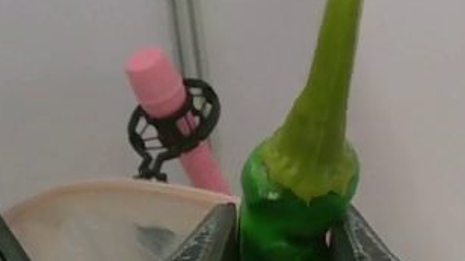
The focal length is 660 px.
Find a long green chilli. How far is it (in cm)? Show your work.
Location: (301, 166)
Opposite edges: (241, 184), (356, 190)
Span in pixels = sqrt((356 - 241)^2 + (190 - 184)^2) = 115 px
True span ≈ 2.3 cm
Distance = focal length * true span / span in pixels = 660 * 2.3 / 115 = 13.2 cm
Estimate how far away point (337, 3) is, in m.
0.11
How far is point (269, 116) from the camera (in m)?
0.79
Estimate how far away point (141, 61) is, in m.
0.59
